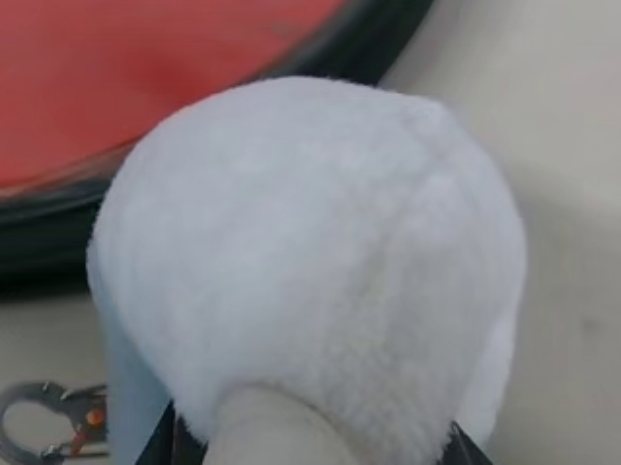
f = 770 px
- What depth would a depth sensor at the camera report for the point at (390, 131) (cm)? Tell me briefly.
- It's 7.7 centimetres away.
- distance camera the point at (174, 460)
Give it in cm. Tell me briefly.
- Somewhere near 6.7 centimetres.
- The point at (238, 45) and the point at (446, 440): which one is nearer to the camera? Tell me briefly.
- the point at (446, 440)
